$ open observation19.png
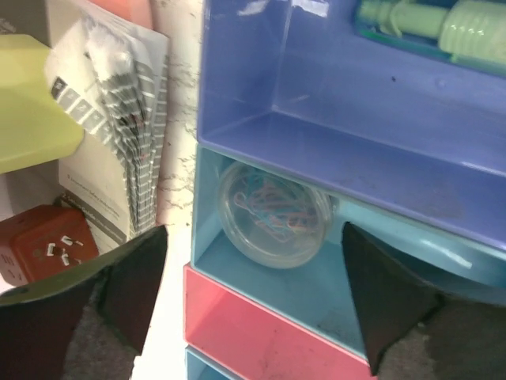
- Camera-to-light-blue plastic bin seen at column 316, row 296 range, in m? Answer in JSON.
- {"value_m": 0.161}
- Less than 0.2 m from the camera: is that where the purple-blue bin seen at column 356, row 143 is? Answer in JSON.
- {"value": true}
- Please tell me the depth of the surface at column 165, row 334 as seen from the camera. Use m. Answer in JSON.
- {"value_m": 0.375}
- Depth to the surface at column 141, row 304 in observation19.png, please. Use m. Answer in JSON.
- {"value_m": 0.115}
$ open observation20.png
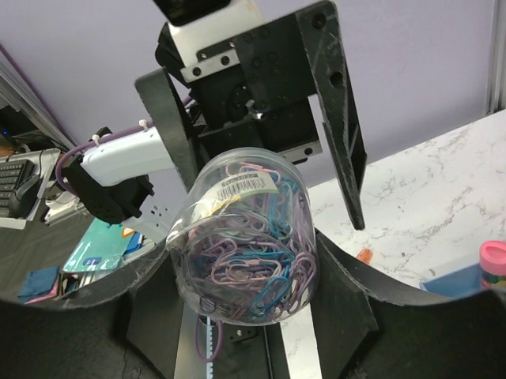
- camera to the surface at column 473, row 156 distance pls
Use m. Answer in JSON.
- {"value_m": 0.710}
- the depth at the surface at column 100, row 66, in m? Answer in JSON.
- {"value_m": 0.650}
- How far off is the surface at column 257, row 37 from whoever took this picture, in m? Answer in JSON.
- {"value_m": 0.183}
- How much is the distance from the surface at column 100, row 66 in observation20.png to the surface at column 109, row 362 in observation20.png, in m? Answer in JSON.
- {"value_m": 0.720}
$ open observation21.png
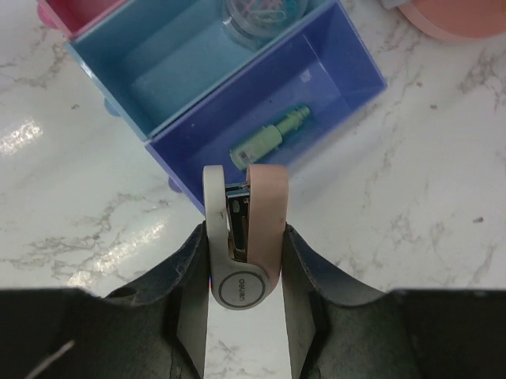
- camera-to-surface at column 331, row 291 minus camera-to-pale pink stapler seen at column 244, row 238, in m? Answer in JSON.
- {"value_m": -0.062}
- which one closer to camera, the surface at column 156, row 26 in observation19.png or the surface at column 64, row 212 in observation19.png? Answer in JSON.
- {"value": "surface at column 156, row 26 in observation19.png"}
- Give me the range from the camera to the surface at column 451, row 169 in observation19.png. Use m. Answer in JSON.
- {"value_m": 0.146}
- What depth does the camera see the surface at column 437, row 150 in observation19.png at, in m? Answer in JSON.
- {"value_m": 0.152}
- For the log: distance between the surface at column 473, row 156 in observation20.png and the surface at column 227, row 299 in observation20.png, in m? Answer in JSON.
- {"value_m": 0.807}
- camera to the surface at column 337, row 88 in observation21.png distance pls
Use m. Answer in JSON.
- {"value_m": 0.290}
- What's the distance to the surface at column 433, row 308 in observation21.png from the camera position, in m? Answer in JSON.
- {"value_m": 0.033}
